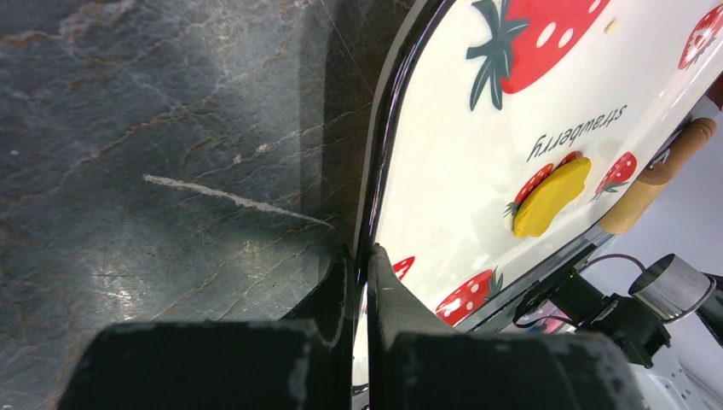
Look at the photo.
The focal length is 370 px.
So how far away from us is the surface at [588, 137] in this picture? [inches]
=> Roughly 9.5 in.
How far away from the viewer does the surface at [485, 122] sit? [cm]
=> Roughly 15.1 cm.
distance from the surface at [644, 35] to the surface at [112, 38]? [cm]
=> Roughly 23.6 cm.
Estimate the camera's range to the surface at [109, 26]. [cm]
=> Roughly 6.2 cm.
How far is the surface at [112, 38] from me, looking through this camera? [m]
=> Roughly 0.063 m.
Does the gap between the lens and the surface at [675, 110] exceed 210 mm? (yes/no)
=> Yes.
